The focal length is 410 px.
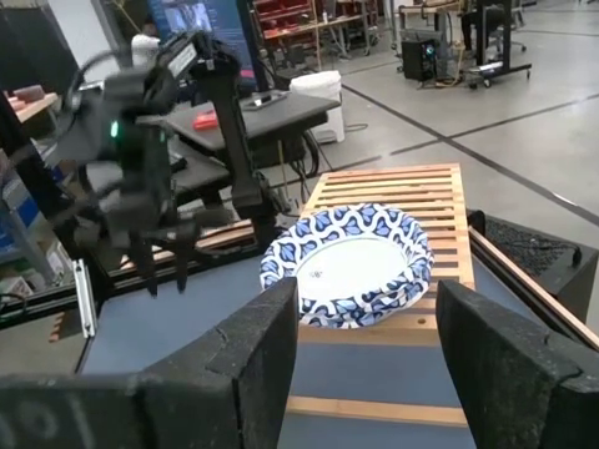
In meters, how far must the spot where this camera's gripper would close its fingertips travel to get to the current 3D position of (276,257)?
0.357

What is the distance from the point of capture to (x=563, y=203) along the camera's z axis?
8.559 ft

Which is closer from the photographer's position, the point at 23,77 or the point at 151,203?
the point at 151,203

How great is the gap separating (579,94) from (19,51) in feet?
17.670

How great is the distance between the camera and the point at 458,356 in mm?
88

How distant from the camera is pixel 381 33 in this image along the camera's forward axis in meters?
7.110

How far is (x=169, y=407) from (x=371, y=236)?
46.8cm

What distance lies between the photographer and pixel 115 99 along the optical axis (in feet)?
1.570

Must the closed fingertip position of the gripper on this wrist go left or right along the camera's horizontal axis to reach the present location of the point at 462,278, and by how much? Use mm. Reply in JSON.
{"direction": "right", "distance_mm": 168}

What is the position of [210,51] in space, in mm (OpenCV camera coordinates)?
(-143, -280, 671)

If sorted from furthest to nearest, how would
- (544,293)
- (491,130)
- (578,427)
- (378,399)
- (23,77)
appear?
(491,130), (23,77), (544,293), (378,399), (578,427)

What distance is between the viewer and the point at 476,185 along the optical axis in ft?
10.024

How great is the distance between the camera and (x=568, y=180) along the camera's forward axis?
2836 millimetres

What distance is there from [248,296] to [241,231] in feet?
0.707

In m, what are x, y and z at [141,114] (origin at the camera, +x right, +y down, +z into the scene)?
(-0.179, -0.126, 0.478)

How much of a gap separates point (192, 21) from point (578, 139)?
11.275ft

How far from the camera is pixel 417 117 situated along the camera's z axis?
182.23 inches

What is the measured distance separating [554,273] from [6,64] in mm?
4133

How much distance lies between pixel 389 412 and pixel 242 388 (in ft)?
1.684

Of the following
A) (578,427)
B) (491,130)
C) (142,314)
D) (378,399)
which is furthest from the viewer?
(491,130)

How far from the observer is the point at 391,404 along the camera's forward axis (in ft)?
1.700

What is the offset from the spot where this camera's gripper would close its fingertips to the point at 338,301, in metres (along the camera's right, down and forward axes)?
(0.016, 0.049, 0.255)

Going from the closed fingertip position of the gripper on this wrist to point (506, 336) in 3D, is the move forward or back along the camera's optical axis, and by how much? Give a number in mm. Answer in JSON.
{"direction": "back", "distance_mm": 39}

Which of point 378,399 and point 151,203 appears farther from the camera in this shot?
point 378,399

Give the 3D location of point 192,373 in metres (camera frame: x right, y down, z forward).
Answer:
(-0.016, 0.022, 0.061)

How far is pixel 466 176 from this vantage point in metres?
3.227
